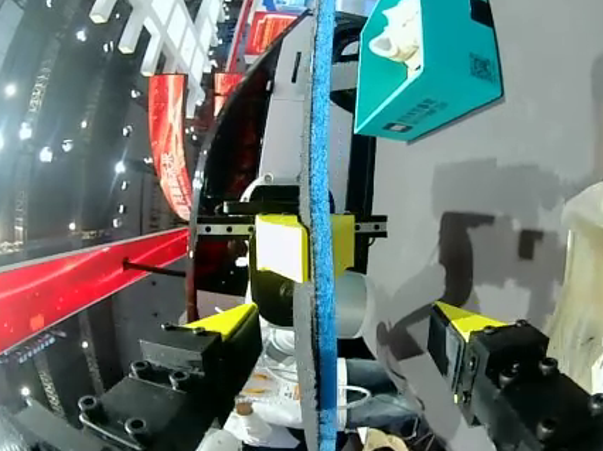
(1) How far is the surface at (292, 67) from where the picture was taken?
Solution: The camera is 2.55 metres from the surface at (292, 67).
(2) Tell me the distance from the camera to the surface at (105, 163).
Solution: Around 4.96 metres.
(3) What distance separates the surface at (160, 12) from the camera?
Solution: The surface at (160, 12) sits about 5.02 metres away.
